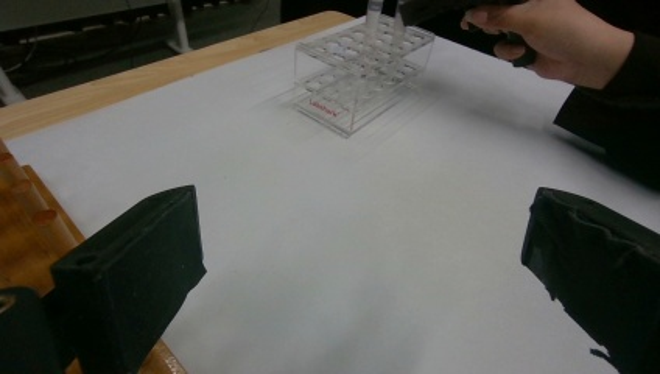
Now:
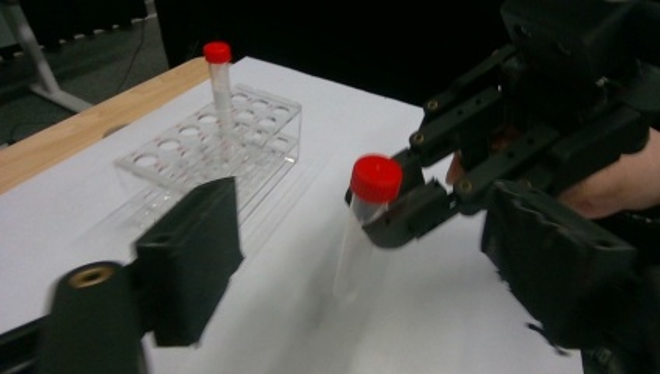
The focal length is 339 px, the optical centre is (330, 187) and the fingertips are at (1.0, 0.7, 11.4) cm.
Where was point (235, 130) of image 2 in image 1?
[378, 45]
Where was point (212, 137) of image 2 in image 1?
[362, 46]
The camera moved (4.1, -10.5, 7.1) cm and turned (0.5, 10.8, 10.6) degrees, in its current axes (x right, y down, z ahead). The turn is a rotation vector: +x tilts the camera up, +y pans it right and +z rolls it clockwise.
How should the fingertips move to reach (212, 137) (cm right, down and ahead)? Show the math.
Match in image 1: (362, 46)
Lens distortion: small
Corrected for the turn = (362, 46) rotated by (-0.5, -10.8, -10.6) degrees = (272, 51)
Parallax in y = 51 - 137 = -86 px
Pixels from centre = 51 - 187 = -136 px
Depth = (focal length * move down - pixels from centre * move ahead) / parallax = (339 * (-10.5) - (-136) * 7.1) / (-86) = (-3559.5 - (-965.6)) / (-86) = -2593.9 / (-86) = 30.2 cm
Right of the camera = (x - centre x) * depth / focal length = (212 - 330) * 30.2 / 339 = -10.5 cm
Down from the camera = (y - centre y) * depth / focal length = (137 - 187) * 30.2 / 339 = -4.5 cm
From the fingertips = (right, down, depth) - fingertips = (-10.5, -4.5, 30.2) - (1.0, 0.7, 11.4) = (-11.5, -5.2, 18.8) cm
Would closing now pinch that exact spot? no
